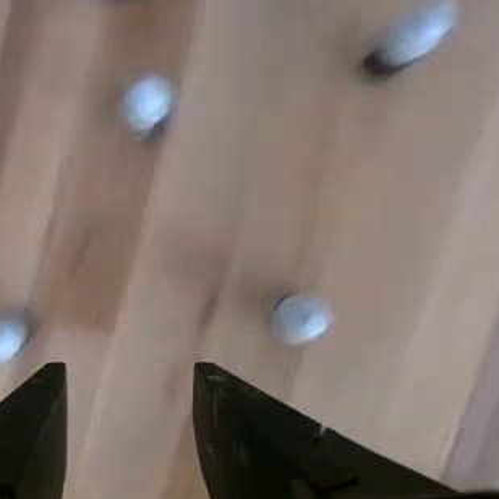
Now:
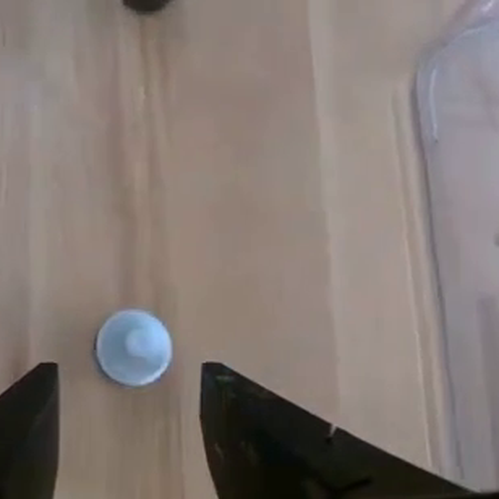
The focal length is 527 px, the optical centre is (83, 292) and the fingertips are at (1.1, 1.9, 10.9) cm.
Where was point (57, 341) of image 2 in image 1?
[238, 308]
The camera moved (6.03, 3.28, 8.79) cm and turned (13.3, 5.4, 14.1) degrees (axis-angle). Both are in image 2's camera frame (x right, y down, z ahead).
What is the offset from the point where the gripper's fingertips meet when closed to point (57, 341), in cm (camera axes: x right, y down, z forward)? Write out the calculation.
Same point in image 1: (238, 308)
Lens distortion: small
With the camera's turn undone = (238, 308) rotated by (-13.3, -5.4, -14.1) degrees = (203, 398)
Shift in x = 203 - 57 = 146 px
Pixels from centre = 203 - 83 = 120 px
Depth = (focal length * move right - pixels from centre * move ahead) / shift = (527 * 6.03 - 120 * 8.79) / 146 = (3177.81 - 1054.8) / 146 = 2123.01 / 146 = 14.5 cm
Right of the camera = (x - centre x) * depth / focal length = (57 - 83) * 14.5 / 527 = -0.7 cm
Down from the camera = (y - centre y) * depth / focal length = (341 - 292) * 14.5 / 527 = 1.3 cm
From the fingertips = (right, down, depth) - fingertips = (-0.7, 1.3, 14.5) - (1.1, 1.9, 10.9) = (-1.8, -0.6, 3.6) cm
Between the fingers? no
